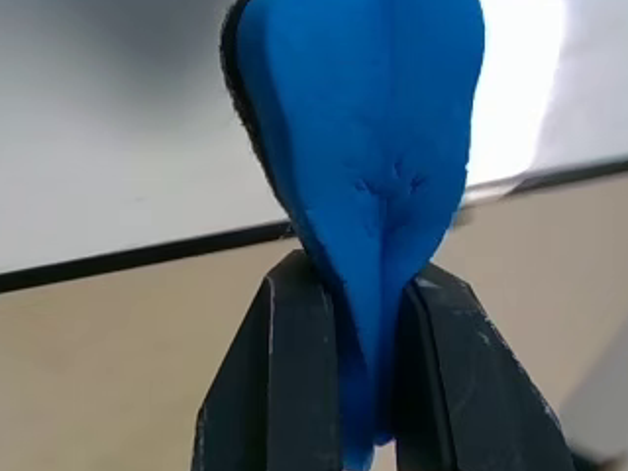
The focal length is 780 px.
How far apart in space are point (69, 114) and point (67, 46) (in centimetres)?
1.4

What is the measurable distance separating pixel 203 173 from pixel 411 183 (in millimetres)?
64

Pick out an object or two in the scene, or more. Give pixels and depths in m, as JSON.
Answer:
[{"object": "blue eraser", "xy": [367, 150], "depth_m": 0.103}]

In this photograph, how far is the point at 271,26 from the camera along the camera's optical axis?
96mm

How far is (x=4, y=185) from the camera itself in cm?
15.0

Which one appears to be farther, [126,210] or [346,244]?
[126,210]

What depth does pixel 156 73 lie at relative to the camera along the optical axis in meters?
0.145

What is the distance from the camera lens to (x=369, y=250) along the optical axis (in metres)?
0.107

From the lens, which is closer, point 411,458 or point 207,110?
point 411,458

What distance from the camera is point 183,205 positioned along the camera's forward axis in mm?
161

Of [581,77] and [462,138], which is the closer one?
[462,138]

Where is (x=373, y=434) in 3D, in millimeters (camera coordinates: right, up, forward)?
(9, -29, 112)

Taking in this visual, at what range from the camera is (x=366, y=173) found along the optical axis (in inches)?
4.08

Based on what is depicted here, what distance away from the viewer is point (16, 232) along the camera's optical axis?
0.157 meters

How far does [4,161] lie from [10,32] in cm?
2.6

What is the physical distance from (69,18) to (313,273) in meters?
0.067

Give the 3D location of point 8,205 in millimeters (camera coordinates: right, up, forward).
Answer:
(-61, 6, 153)

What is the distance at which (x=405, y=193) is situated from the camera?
10.6cm
